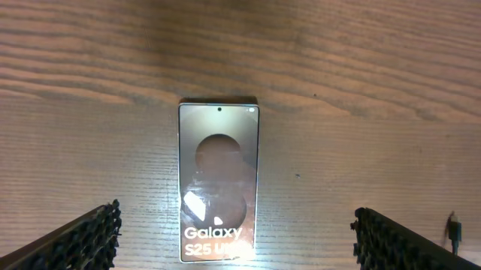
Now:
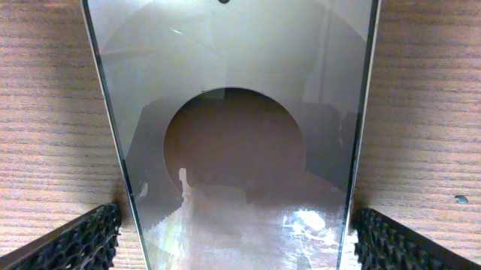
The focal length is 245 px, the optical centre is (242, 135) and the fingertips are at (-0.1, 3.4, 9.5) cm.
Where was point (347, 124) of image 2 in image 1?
[255, 148]
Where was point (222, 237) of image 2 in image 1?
[212, 189]
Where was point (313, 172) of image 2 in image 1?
[245, 161]
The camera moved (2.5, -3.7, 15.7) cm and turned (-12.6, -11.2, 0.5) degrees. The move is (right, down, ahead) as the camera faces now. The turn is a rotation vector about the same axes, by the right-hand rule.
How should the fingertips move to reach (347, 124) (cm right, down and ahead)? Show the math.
Match in image 1: (255, 148)
Lens distortion: small
Without the rotation = (255, 148) rotated by (12.6, 11.2, -0.5) degrees = (305, 93)
Shift in x = 305 - 347 = -42 px
Pixels from centre = 305 - 242 = 63 px
Depth = (focal length * move right - pixels from centre * move ahead) / shift = (245 * 2.5 - 63 * 15.7) / (-42) = (612.5 - 989.1) / (-42) = -376.6 / (-42) = 9.0 cm
Right of the camera = (x - centre x) * depth / focal length = (347 - 242) * 9.0 / 245 = 3.9 cm
Down from the camera = (y - centre y) * depth / focal length = (124 - 135) * 9.0 / 245 = -0.4 cm
From the fingertips = (right, down, depth) - fingertips = (3.9, -0.4, 9.0) - (-0.1, 3.4, 9.5) = (4.0, -3.8, -0.5) cm
Would closing now pinch that exact spot? no
